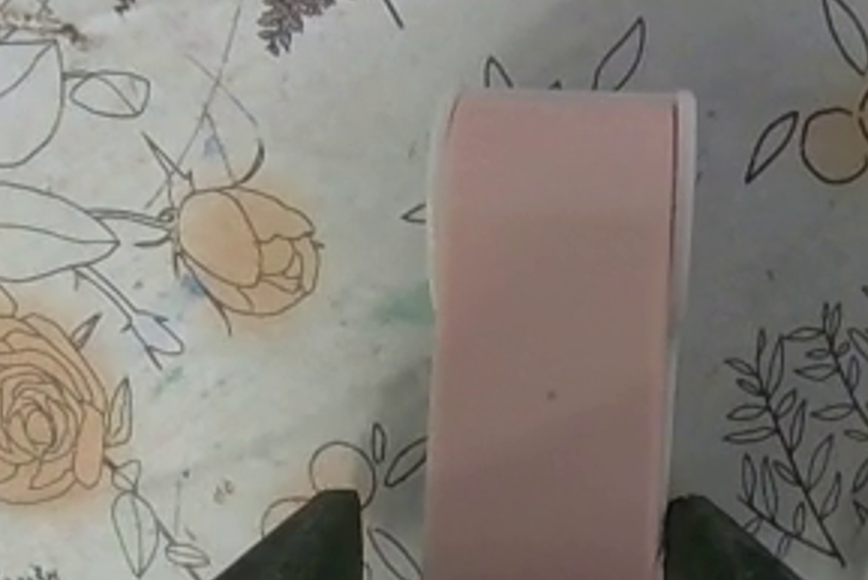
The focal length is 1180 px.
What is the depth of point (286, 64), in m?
0.142
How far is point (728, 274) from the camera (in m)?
0.144
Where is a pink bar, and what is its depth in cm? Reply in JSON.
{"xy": [554, 205], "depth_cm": 11.2}
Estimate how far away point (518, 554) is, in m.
0.115
